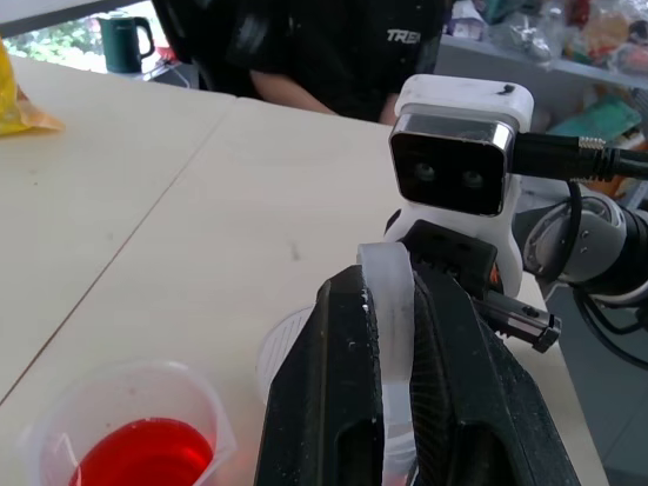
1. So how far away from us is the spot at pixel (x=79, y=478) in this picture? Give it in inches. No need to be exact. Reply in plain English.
The spot at pixel (x=79, y=478) has a depth from the camera of 8 in.
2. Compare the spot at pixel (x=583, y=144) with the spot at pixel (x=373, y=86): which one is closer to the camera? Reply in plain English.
Of the spot at pixel (x=583, y=144) and the spot at pixel (x=373, y=86), the camera is closer to the spot at pixel (x=583, y=144).
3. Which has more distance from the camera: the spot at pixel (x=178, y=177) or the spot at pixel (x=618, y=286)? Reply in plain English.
Out of the spot at pixel (x=618, y=286) and the spot at pixel (x=178, y=177), the one further from the camera is the spot at pixel (x=178, y=177).
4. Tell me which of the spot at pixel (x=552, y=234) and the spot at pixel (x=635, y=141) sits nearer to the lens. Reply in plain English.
Of the spot at pixel (x=552, y=234) and the spot at pixel (x=635, y=141), the one in front from the camera's view is the spot at pixel (x=552, y=234).
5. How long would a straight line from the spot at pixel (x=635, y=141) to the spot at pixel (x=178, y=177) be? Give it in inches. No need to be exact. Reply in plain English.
The actual distance between the spot at pixel (x=635, y=141) and the spot at pixel (x=178, y=177) is close to 59 in.
